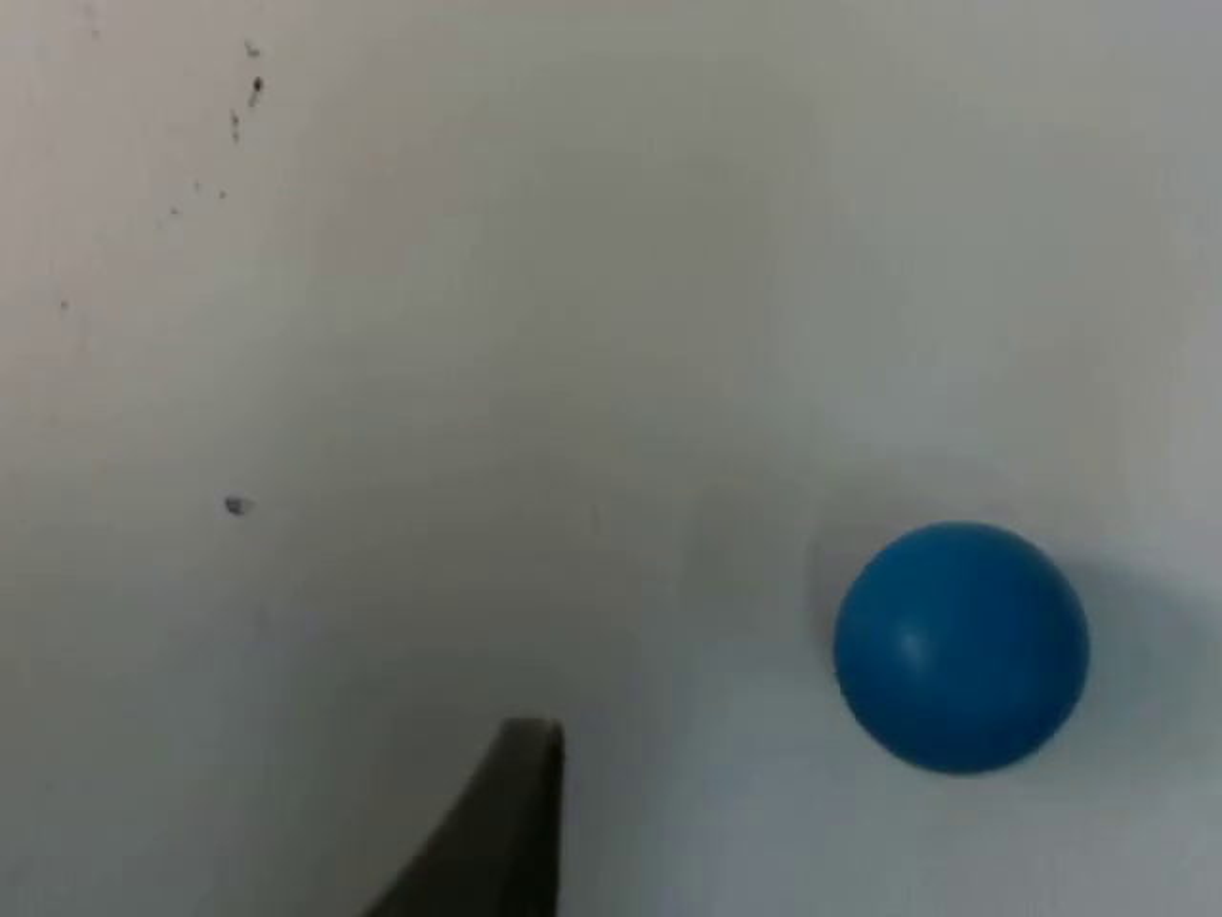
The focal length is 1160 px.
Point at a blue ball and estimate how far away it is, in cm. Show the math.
Pixel: (961, 625)
Endpoints: (872, 559), (1049, 736)
Span in the image = √((1049 − 872)² + (736 − 559)²) = 250 px
Physical span ≈ 4.1 cm
Depth = focal length × physical span / span in the image = 1160 × 4.1 / 250 = 19.0 cm
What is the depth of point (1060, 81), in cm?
23.2
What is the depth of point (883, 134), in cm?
23.2
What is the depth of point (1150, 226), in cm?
23.3
